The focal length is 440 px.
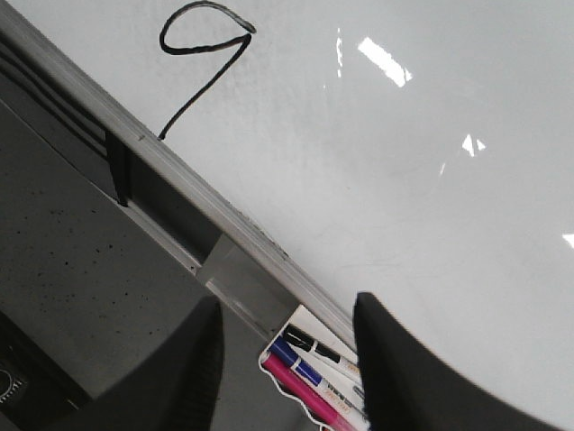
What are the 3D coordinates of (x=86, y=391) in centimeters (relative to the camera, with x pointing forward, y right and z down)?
(96.3, -42.9, 37.6)

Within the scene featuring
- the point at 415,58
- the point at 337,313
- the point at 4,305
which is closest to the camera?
the point at 415,58

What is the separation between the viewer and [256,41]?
10.52 inches

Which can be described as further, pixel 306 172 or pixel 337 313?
pixel 337 313

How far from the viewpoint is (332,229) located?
0.297 m

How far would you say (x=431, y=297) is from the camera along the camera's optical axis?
0.292 metres

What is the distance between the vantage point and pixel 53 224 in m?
1.066

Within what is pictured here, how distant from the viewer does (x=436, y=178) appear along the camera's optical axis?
0.263 m

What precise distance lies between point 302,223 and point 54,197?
0.972 m

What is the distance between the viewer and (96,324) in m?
1.028

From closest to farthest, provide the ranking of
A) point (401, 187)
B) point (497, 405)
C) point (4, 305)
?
point (497, 405), point (401, 187), point (4, 305)

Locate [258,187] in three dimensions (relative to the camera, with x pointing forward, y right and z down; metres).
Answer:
(0.303, -0.020, -0.020)

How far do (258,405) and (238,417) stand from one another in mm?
55

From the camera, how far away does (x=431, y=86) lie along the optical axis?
24.5 centimetres

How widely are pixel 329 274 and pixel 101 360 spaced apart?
0.875m

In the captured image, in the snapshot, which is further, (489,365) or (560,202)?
(489,365)

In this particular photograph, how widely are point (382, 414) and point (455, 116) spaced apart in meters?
0.194

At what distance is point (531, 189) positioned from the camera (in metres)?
0.248

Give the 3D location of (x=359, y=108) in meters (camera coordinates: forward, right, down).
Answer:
(0.262, 0.044, -0.064)

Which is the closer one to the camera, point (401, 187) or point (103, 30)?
point (401, 187)

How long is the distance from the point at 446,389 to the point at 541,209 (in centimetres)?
21.4

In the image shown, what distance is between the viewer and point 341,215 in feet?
0.956

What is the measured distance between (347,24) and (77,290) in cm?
98.5
